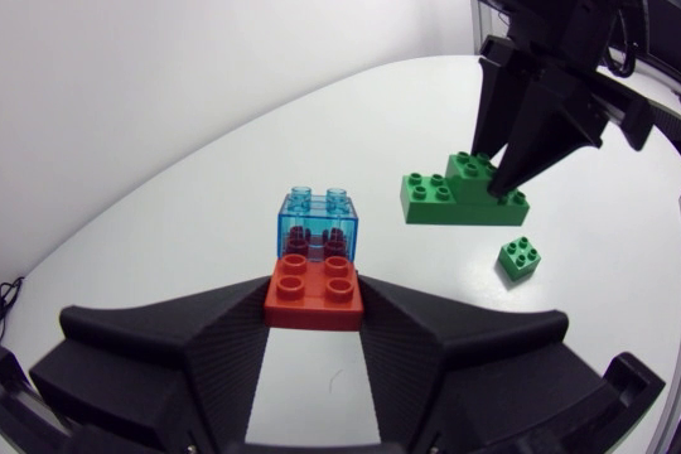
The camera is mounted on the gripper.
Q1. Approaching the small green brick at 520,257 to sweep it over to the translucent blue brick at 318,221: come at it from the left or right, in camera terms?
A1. right

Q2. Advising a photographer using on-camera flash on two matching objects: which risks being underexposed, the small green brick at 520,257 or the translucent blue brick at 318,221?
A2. the small green brick

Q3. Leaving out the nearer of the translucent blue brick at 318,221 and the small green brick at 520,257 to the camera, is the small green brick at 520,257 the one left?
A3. yes

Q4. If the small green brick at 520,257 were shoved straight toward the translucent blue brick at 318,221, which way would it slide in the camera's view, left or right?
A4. left

